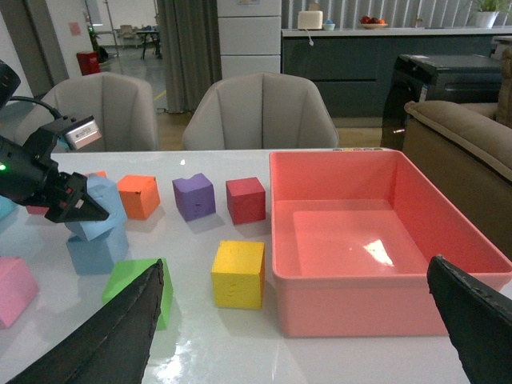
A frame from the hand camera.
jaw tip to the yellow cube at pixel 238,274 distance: 29 cm
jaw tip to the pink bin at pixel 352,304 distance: 27 cm
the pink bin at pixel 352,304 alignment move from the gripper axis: 9 cm to the right, 20 cm down
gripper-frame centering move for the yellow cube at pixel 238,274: 3 cm to the left, 20 cm down
